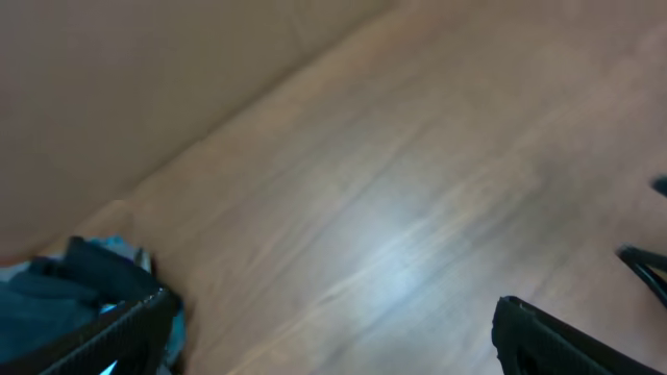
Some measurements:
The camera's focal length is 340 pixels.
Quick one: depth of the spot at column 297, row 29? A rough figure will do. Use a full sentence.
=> Measured from the camera, the spot at column 297, row 29 is 0.60 m away.
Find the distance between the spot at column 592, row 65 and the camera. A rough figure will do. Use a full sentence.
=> The spot at column 592, row 65 has a depth from the camera of 0.57 m.
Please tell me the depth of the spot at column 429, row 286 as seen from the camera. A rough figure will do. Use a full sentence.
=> The spot at column 429, row 286 appears at a camera distance of 0.47 m.
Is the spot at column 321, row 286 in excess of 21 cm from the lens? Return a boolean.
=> True
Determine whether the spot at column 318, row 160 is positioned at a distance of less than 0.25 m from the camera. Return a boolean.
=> False
